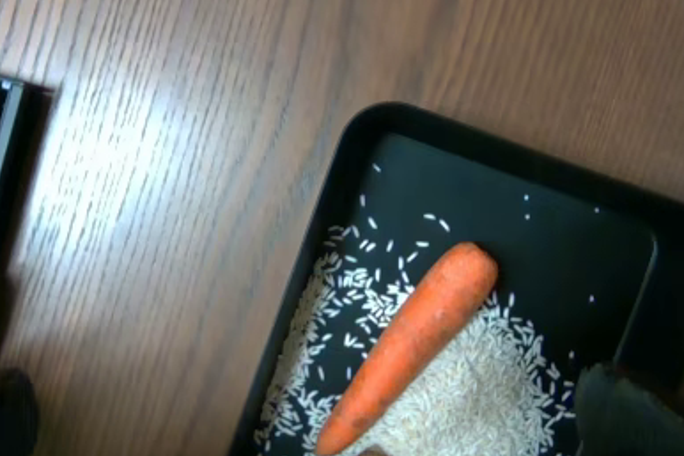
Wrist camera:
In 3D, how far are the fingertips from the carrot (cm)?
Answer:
19.7 cm.
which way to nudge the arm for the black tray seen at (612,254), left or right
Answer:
Right.
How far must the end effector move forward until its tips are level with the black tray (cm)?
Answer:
18.4 cm.
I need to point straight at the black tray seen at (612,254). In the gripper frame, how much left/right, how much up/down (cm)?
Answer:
Right 15.9 cm / down 8.8 cm.
